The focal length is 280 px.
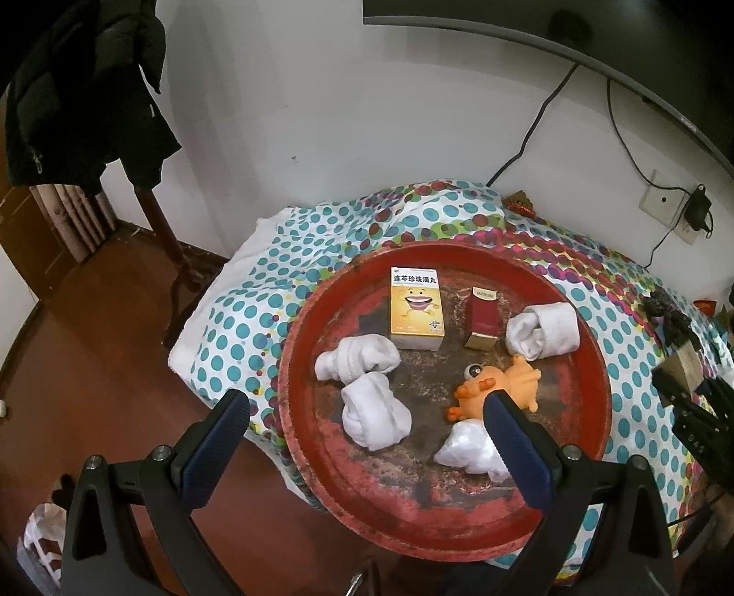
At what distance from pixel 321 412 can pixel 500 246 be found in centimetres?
33.7

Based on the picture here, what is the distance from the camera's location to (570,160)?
13.72 inches

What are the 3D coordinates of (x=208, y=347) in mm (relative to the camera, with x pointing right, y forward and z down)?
(-265, 417, 79)

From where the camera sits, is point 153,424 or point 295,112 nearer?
point 295,112

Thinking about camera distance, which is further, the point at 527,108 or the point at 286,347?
the point at 527,108

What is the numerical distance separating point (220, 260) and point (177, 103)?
721mm

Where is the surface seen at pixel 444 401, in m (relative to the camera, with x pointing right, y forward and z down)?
(0.072, 0.243, 0.095)

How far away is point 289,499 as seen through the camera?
0.663 m

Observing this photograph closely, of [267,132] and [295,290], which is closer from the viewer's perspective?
[295,290]

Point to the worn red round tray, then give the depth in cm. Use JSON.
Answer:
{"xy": [584, 367], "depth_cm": 23.9}

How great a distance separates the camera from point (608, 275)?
0.356 m

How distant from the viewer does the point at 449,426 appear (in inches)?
8.96

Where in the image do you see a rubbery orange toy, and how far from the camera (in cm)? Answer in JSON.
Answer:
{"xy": [520, 384], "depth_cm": 20.5}

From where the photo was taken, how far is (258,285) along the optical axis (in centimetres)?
52.0

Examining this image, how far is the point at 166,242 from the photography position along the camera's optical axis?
0.787m

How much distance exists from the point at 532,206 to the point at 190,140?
3.215ft

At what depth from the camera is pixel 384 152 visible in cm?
51.5

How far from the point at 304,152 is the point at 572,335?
2.058 feet

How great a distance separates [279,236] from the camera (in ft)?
2.087
